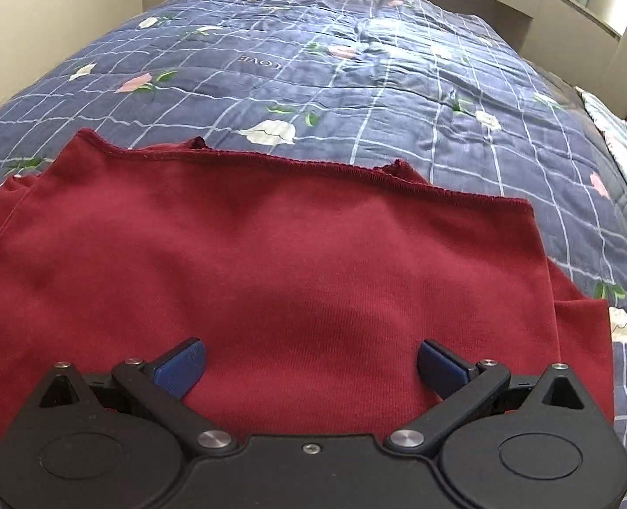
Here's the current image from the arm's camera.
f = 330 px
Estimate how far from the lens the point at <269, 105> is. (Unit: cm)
31.6

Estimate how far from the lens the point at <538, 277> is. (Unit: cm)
18.9

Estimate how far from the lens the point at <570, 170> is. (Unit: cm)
30.4

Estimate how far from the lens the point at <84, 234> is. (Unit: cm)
18.3

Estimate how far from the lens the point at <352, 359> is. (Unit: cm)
14.4

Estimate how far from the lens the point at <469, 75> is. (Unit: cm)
42.7

